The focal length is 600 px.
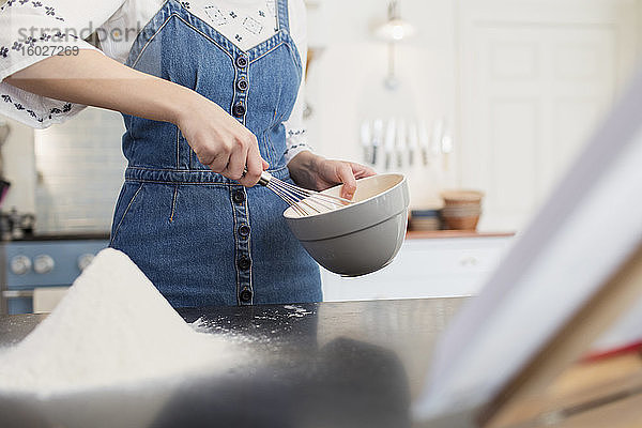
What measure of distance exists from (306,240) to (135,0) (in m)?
0.39

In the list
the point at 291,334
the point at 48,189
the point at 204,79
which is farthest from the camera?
the point at 48,189

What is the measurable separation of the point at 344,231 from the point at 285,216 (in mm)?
91

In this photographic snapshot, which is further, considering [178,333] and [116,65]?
[116,65]

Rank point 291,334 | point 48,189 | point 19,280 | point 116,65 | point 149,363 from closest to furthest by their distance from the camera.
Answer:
point 149,363
point 291,334
point 116,65
point 19,280
point 48,189

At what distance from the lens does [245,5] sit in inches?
33.8

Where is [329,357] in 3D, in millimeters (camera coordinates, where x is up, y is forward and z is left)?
(-101, 424, -6)

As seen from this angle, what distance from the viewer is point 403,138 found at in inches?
107

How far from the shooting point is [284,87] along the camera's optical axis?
2.87 ft

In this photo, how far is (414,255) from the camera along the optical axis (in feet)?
7.24

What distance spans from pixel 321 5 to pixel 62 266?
4.01ft

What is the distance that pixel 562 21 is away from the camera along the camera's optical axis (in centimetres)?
280

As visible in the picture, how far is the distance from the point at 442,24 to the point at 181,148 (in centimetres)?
222

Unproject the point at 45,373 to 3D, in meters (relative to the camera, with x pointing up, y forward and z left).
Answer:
(-0.10, 0.39, 0.18)

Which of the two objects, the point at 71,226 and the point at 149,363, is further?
the point at 71,226

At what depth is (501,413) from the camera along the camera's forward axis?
0.75ft

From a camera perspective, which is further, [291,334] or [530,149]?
[530,149]

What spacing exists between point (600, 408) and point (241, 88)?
26.7 inches

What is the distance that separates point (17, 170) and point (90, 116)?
360 mm

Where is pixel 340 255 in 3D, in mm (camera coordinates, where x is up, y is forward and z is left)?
(-45, 659, -22)

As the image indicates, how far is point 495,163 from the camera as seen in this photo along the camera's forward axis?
2.81 m

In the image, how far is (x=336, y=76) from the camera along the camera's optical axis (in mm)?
2670

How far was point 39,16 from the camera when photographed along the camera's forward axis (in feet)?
2.14
